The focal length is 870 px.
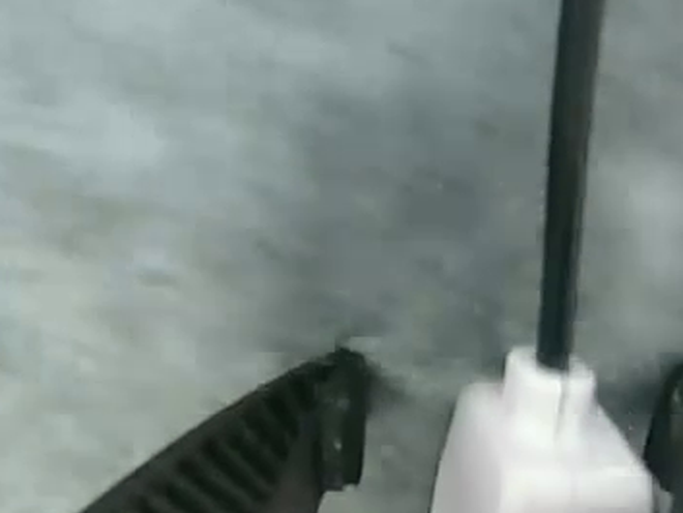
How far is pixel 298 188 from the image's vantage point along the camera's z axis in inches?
4.50

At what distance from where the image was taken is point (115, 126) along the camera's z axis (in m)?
0.112

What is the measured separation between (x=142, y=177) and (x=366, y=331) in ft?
0.121

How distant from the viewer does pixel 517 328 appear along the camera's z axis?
0.404 feet

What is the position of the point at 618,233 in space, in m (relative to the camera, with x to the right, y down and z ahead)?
(0.038, -0.003, 0.117)

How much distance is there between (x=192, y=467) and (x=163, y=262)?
2.9 centimetres

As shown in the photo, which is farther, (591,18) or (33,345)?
(33,345)

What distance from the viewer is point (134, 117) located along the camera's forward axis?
4.38 inches

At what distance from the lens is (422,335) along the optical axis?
123 mm

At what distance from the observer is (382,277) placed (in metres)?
0.119

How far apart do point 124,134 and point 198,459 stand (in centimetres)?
4.1

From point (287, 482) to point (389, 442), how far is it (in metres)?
0.029

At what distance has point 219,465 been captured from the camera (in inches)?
4.05

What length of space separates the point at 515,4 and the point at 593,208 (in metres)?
0.029

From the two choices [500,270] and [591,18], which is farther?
[500,270]

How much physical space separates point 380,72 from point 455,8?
0.040 feet

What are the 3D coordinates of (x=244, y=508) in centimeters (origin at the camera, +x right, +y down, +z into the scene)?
(-1.1, 2.8, 9.8)

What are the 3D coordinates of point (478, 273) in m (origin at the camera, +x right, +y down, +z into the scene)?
(0.019, 0.002, 0.119)

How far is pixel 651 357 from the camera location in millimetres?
125

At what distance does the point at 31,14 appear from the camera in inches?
4.21
